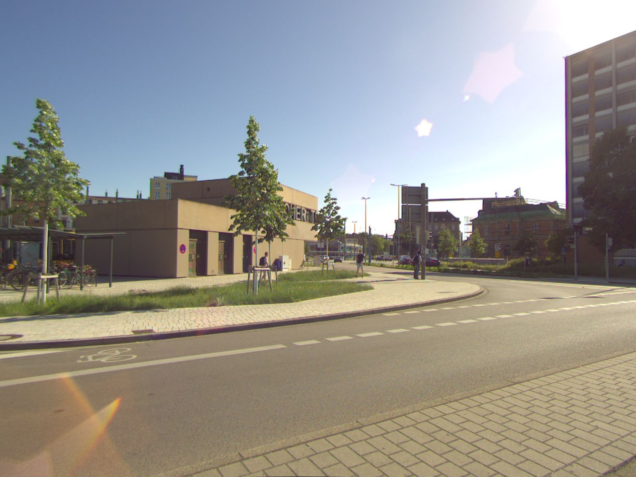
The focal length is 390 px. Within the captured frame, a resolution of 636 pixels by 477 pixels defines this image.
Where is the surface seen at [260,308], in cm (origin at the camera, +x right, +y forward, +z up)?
(-148, 997, -172)

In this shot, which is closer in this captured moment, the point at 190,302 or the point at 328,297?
the point at 190,302

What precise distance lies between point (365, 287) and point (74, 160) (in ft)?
37.9

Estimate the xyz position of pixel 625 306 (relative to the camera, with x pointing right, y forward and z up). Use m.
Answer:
(8.21, 10.84, -1.76)

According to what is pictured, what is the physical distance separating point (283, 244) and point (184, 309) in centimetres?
2593

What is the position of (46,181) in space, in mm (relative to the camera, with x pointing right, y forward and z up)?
(-7816, 10954, 1574)

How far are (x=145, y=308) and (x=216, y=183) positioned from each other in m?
23.9

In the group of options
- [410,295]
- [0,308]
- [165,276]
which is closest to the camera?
[0,308]

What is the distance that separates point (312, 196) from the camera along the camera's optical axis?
42.5 meters

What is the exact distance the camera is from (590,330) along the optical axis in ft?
24.2

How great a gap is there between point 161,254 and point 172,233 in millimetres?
1496

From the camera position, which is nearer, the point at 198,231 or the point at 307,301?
the point at 307,301

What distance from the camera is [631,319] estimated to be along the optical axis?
879 centimetres

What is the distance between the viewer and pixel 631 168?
1688 inches

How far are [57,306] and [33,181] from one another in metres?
3.38

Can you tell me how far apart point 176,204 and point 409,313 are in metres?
17.4

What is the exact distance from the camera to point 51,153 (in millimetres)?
10785

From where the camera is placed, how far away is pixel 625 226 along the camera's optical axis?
45.2m

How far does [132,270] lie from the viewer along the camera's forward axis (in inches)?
942

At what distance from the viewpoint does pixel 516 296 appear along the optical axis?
536 inches

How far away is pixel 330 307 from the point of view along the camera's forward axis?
992cm

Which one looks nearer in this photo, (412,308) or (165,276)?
(412,308)

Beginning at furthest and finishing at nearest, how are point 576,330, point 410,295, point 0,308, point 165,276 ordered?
point 165,276
point 410,295
point 0,308
point 576,330
